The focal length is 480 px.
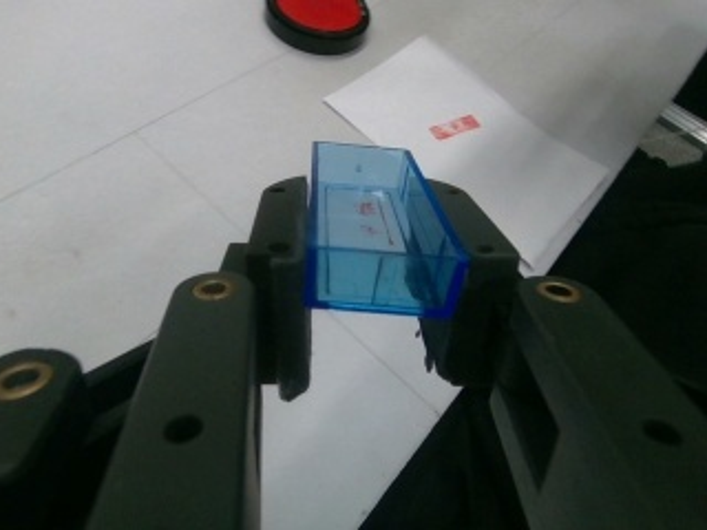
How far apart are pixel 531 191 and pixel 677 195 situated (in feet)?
0.461

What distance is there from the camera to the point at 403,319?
0.714ft

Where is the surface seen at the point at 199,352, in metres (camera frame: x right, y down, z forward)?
(-0.021, 0.012, 0.064)

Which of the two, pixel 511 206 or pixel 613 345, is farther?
pixel 511 206

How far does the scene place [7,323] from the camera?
17.2 centimetres

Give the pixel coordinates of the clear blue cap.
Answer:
(378, 235)

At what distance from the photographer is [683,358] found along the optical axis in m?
0.250

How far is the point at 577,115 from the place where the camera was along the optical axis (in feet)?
1.079

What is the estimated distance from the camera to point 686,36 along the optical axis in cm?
42.6

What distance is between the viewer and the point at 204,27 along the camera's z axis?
0.284 metres

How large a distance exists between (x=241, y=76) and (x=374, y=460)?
0.707 feet

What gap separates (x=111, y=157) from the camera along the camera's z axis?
221 millimetres

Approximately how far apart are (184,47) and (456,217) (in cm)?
23.9

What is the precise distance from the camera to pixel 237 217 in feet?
0.728

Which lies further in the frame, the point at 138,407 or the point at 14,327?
the point at 14,327

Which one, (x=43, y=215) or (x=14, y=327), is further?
(x=43, y=215)

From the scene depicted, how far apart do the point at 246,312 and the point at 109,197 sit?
170mm

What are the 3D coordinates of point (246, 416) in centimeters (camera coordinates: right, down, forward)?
(-1.3, 1.8, 5.5)
